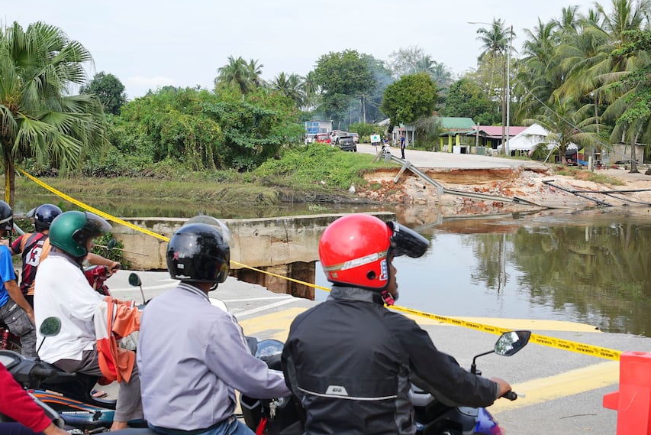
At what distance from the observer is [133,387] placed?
4587 millimetres

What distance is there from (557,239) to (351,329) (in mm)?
24509

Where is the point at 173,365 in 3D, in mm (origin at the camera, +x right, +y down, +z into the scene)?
(-657, 640, 3612)

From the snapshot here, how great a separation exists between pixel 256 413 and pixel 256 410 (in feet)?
0.08

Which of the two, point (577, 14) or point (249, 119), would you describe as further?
point (577, 14)

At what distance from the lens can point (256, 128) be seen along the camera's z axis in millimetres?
47821

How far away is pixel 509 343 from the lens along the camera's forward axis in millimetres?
3549

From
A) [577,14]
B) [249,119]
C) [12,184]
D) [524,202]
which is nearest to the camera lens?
[12,184]

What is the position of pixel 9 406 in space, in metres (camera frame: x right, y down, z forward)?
(-1.28, 0.77, 3.41)

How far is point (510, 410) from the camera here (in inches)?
263

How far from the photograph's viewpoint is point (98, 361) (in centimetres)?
518

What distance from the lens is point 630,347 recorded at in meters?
8.76

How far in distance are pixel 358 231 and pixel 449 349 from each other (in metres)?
5.84

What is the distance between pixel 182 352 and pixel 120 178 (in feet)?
143

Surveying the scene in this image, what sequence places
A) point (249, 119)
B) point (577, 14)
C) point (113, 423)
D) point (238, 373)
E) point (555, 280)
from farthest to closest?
point (577, 14)
point (249, 119)
point (555, 280)
point (113, 423)
point (238, 373)

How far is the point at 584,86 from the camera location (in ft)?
156

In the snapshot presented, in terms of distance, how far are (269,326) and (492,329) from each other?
9.56 feet

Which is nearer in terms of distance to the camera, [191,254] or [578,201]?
[191,254]

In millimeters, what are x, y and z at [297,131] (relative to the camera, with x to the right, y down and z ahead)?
(-1602, -4880, 48507)

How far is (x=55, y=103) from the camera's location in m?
14.9

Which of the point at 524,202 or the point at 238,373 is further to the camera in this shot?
the point at 524,202

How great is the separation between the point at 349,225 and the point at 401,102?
65796 millimetres

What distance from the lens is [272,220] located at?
17401 millimetres
